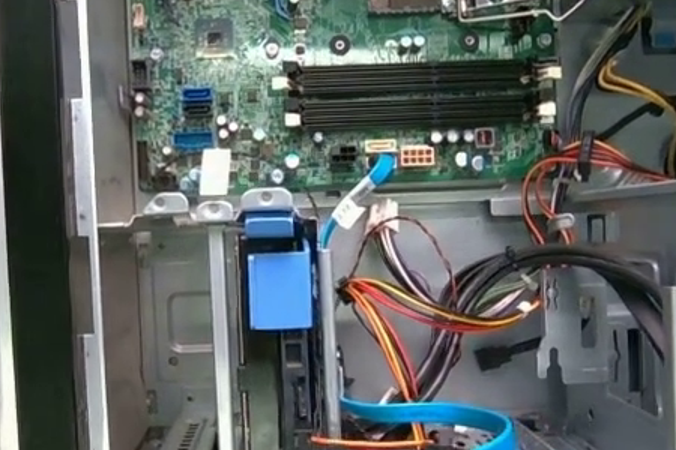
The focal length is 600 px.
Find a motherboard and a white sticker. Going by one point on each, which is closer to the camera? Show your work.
Motherboard: pixel (302, 44), depth ~ 34.3 cm
White sticker: pixel (215, 161), depth ~ 28.7 cm
Comparison: 28.7 < 34.3
Closer: white sticker
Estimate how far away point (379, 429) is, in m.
0.29
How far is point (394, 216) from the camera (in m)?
0.34
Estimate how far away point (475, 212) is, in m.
0.36
